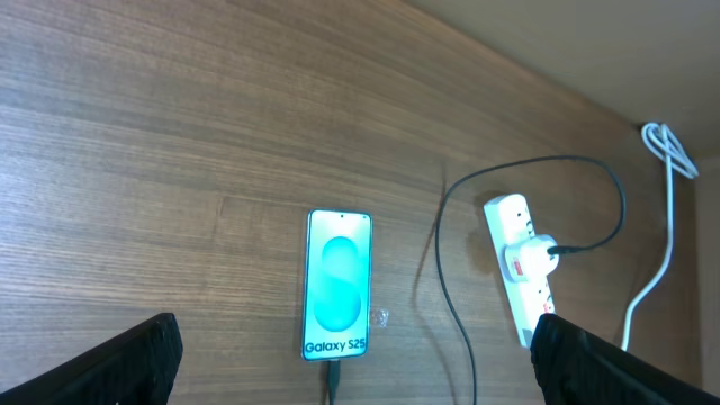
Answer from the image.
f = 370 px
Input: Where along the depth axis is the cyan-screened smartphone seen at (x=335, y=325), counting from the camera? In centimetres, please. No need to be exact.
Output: Roughly 36 cm from the viewpoint.
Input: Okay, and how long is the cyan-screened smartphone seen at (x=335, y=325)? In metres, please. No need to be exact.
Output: 0.15 m end to end.
